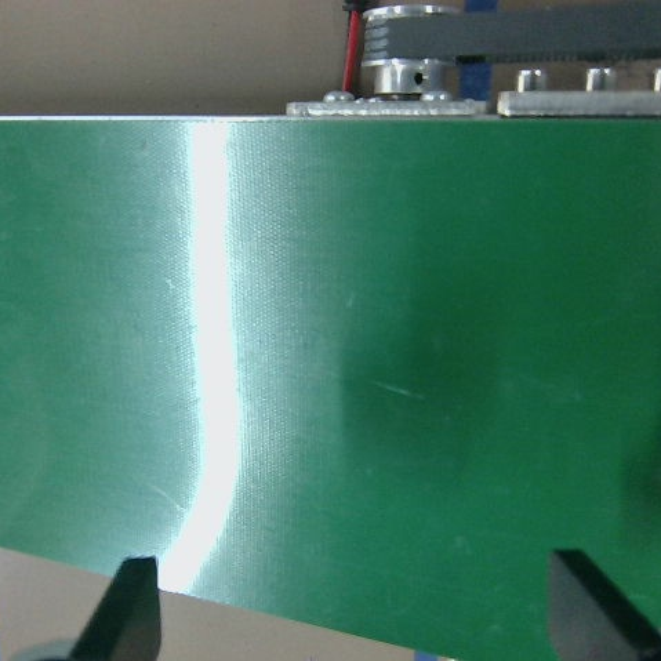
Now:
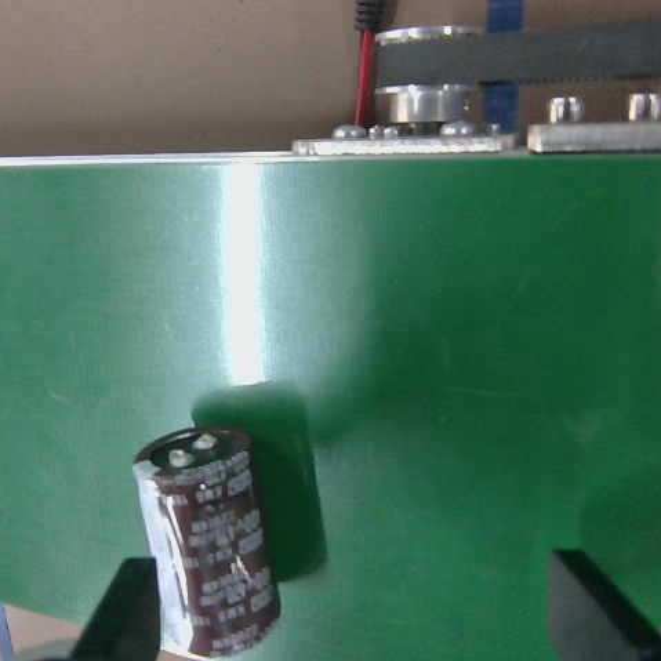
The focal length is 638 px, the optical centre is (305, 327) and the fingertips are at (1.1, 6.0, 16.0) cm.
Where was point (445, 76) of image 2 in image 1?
[425, 52]
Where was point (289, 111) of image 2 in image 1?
[281, 83]
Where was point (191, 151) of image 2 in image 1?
[192, 113]
